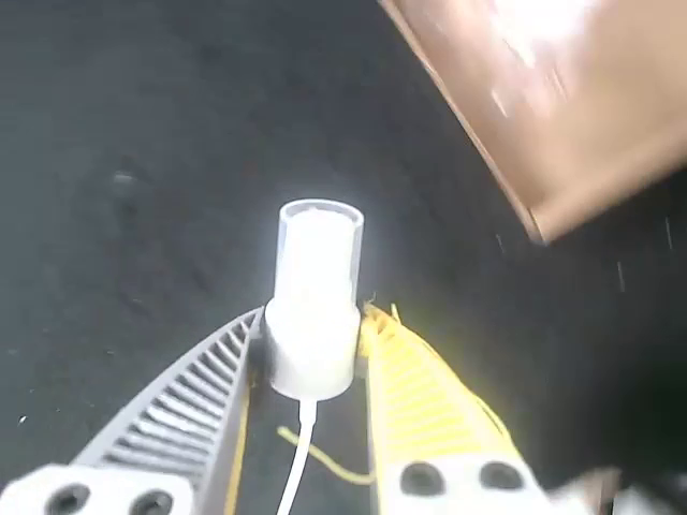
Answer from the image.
Q1. How do the point at [325, 475] and the point at [578, 447] compare, which is closer to the camera?
A1. The point at [578, 447]

Q2. From this vantage point, how far off is the point at [494, 134]? Round it.
A2. 27 centimeters

Q3. How far from the camera would you say the point at [403, 292] is? Round it.
A3. 29 centimeters

Q4. Which is nearer to the camera, would you say: the point at [123, 460] or the point at [398, 69]?
A4. The point at [123, 460]

